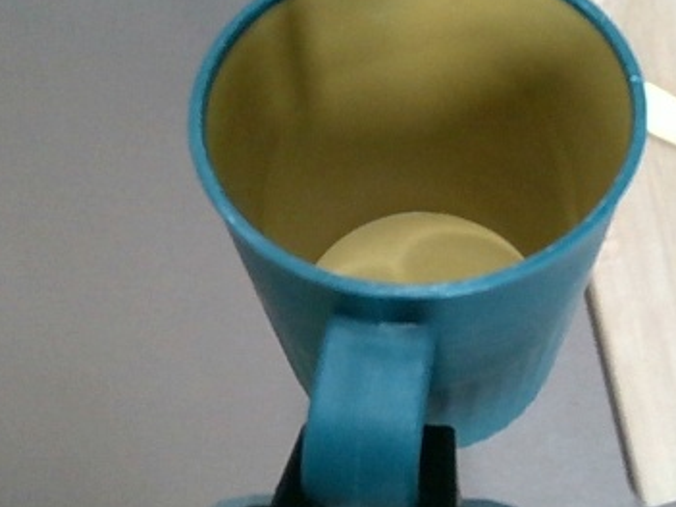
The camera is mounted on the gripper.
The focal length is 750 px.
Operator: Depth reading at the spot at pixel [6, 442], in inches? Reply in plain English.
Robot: Depth: 16.8 inches.
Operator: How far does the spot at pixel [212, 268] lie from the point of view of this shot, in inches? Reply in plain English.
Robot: Roughly 16.2 inches from the viewpoint.
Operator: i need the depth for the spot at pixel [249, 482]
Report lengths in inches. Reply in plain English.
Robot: Looks like 16.5 inches.
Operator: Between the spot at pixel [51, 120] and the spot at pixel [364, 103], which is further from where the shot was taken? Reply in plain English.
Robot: The spot at pixel [51, 120], by depth.
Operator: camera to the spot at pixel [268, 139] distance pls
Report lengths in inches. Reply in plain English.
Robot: Around 6.3 inches.
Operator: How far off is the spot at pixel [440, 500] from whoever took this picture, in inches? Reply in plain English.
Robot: Its depth is about 5.1 inches.
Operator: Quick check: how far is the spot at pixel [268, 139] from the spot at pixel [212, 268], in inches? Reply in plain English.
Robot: Roughly 10.2 inches.
